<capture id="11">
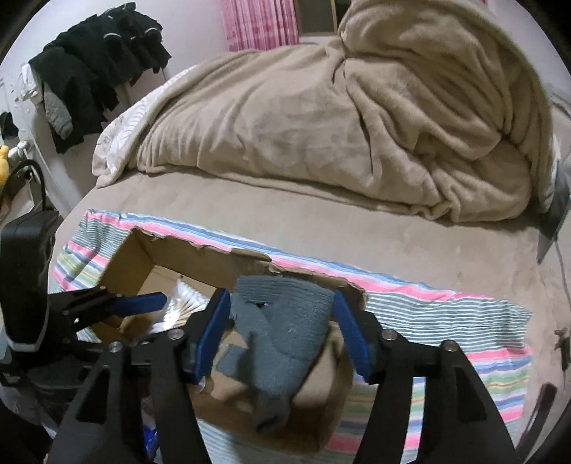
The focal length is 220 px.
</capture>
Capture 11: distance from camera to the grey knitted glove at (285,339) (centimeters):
14.6
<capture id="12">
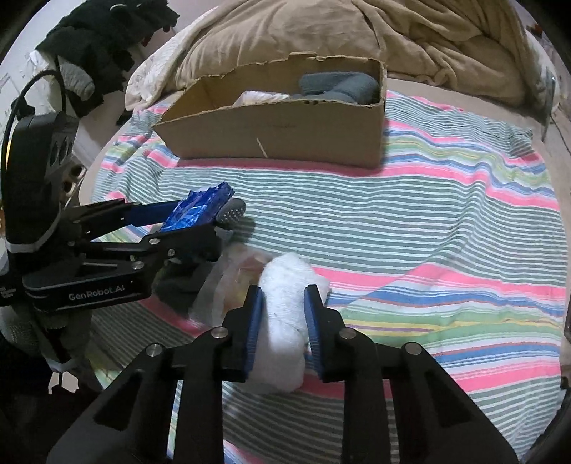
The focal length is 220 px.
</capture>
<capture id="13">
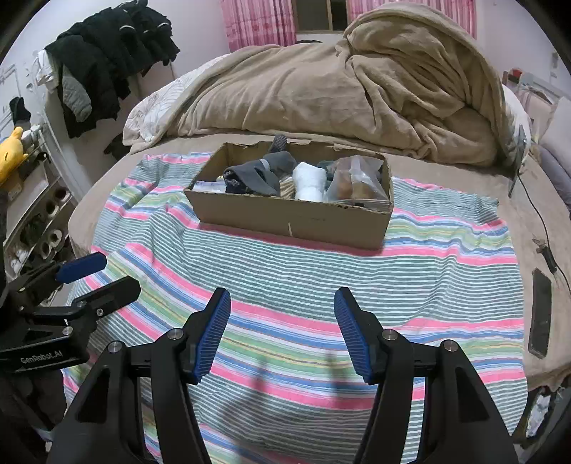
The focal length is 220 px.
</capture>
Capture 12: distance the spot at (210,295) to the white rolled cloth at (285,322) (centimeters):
7.3
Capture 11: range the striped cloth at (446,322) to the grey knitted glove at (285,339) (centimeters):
17.7
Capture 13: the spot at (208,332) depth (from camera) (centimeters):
8.2
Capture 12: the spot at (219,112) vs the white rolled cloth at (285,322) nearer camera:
white rolled cloth at (285,322)
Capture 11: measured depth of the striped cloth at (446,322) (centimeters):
17.4
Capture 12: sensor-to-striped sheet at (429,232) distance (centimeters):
13.5
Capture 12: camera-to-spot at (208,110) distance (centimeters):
29.0
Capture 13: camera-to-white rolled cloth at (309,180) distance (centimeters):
26.0
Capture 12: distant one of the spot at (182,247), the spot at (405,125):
spot at (405,125)
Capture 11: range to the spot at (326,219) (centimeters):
32.1
